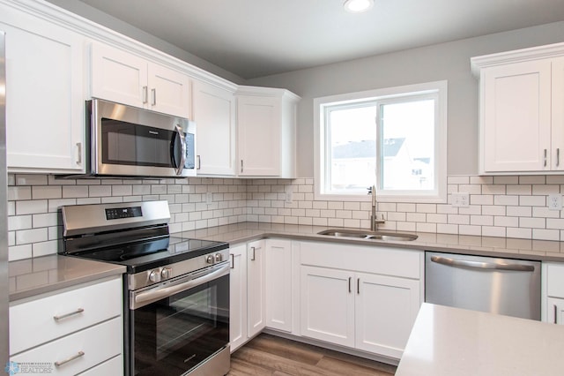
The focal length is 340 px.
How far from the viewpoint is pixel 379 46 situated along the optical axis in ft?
9.14

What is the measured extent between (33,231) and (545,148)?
3.07 metres

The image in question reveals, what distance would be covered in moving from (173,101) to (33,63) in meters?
0.85

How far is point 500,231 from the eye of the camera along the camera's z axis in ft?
8.26

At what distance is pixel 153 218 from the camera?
2.44 m

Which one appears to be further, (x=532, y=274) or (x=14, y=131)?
(x=532, y=274)

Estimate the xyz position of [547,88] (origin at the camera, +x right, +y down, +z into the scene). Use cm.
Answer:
(167, -62, 213)

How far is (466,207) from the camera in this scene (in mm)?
2631

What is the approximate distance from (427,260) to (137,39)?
2.58 metres

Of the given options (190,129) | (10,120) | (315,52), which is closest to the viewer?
(10,120)

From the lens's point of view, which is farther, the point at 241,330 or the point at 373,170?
the point at 373,170

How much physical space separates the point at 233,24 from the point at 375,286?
2.13 meters

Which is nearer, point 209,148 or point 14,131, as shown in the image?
point 14,131

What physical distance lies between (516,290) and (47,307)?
7.89ft

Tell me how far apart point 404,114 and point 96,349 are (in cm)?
279

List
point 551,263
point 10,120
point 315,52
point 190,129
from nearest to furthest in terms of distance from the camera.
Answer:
1. point 10,120
2. point 551,263
3. point 190,129
4. point 315,52

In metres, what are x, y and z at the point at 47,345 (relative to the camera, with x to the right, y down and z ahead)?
(-0.94, 0.63, 1.35)

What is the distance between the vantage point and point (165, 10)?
2.21 m

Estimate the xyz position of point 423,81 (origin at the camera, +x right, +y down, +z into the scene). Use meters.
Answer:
(1.18, -0.88, 2.81)

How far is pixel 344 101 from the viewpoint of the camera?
3.14 meters

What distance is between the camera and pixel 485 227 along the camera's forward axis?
2568 mm

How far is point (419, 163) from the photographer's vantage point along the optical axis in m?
2.93

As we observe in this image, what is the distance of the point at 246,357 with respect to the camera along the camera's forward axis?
255cm
